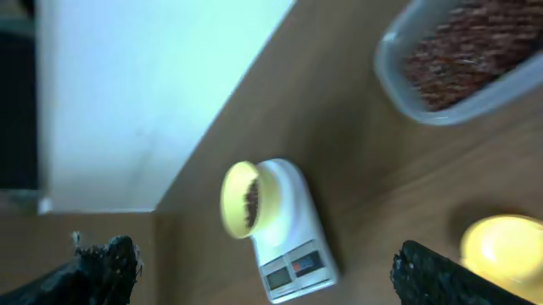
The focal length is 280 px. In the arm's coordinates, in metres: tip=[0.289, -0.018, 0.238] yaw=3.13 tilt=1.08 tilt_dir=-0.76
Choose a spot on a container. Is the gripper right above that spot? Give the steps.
Container: pixel (425, 13)
Where the gripper would land: (490, 230)
Offset right in the image ≈ -0.010 m
Offset up in the image ≈ 0.193 m
Image right, in the arm's axes = (cos(yaw), sin(yaw)) = (cos(3.13), sin(3.13)) = (-1.000, 0.012)
Image up, in the arm's axes = (-sin(yaw), cos(yaw)) = (-0.012, -1.000)
Move = offset right · image right + offset up · image up = -0.010 · (-1.000, 0.012) + 0.193 · (-0.012, -1.000) = (0.008, -0.193) m
New position = tip + move = (0.289, -0.018) + (0.008, -0.193) = (0.297, -0.211) m
Length of the move = √(0.008² + (-0.193)²) = 0.193 m
Lined up (within 0.02 m)? 0.193 ≥ 0.02, so no
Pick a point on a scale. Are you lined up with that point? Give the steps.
Scale: pixel (294, 259)
Where the gripper would land: (490, 230)
Offset right in the image ≈ -0.246 m
Offset up in the image ≈ -0.056 m
Image right, in the arm's axes = (cos(yaw), sin(yaw)) = (cos(3.13), sin(3.13)) = (-1.000, 0.012)
Image up, in the arm's axes = (-sin(yaw), cos(yaw)) = (-0.012, -1.000)
Move = offset right · image right + offset up · image up = -0.246 · (-1.000, 0.012) + (-0.056) · (-0.012, -1.000) = (0.247, 0.053) m
New position = tip + move = (0.289, -0.018) + (0.247, 0.053) = (0.536, 0.035) m
Length of the move = √(0.247² + 0.053²) = 0.253 m
Lined up (within 0.02 m)? 0.253 ≥ 0.02, so no
